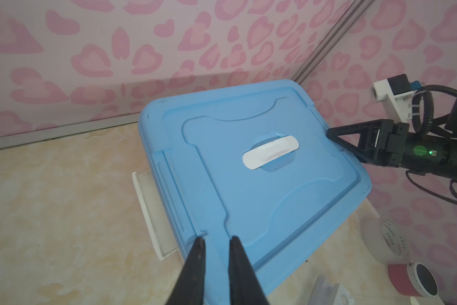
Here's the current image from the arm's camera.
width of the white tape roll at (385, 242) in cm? 10.5 cm
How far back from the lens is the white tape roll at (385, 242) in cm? 44.9 cm
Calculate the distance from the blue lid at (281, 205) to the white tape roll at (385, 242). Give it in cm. 40.9 cm
